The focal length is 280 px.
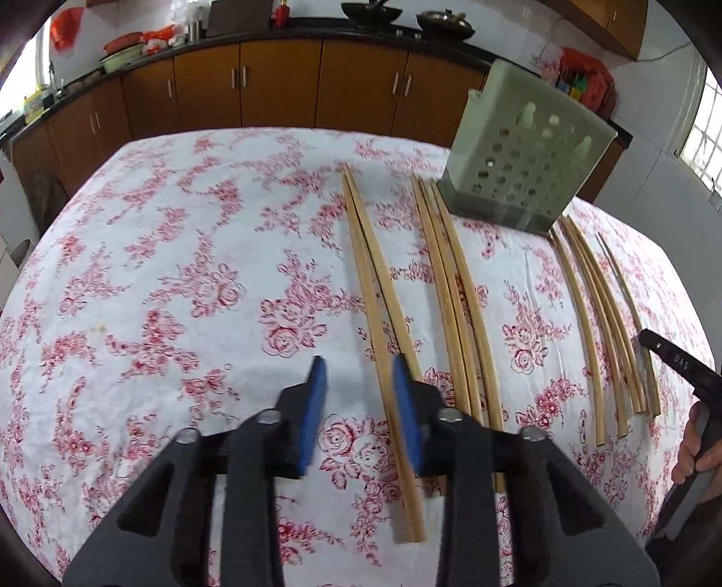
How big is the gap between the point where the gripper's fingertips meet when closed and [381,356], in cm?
1.5

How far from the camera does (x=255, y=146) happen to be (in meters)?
0.25

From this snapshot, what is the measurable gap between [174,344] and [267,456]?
0.325ft

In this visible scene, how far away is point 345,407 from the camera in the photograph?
123mm

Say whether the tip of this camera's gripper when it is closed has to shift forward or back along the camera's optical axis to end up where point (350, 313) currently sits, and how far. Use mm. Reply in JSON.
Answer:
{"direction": "forward", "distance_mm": 24}

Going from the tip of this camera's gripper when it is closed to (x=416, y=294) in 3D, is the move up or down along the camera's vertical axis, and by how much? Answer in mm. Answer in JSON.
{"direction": "up", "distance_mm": 34}

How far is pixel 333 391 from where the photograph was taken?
0.417ft

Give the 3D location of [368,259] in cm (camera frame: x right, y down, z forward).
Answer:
(0.5, -2.2, 17.9)

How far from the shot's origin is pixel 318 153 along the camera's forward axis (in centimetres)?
25.3

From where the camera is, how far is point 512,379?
143 millimetres

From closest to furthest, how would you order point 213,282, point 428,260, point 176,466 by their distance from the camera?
1. point 176,466
2. point 213,282
3. point 428,260

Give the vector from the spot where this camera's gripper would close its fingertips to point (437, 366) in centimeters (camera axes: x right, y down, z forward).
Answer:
(4.2, 0.5, 1.2)

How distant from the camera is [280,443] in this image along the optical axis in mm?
69

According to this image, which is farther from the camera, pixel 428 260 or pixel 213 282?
pixel 428 260

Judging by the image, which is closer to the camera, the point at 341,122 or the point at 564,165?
the point at 564,165

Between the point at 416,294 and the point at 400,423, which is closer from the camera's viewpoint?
the point at 400,423

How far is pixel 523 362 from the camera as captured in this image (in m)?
0.15

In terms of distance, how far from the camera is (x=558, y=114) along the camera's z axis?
5.25 inches

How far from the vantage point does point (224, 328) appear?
0.14 metres

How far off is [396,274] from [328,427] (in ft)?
0.33

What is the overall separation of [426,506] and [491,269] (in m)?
0.17

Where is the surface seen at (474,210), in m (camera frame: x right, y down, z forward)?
(0.101, -0.074, 0.226)

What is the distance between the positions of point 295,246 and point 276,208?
0.04m

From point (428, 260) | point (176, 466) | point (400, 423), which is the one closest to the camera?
point (176, 466)

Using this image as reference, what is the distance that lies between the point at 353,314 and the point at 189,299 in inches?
3.85

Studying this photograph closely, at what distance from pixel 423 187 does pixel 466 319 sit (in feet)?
0.45

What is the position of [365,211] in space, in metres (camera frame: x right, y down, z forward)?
(0.004, -0.062, 0.207)
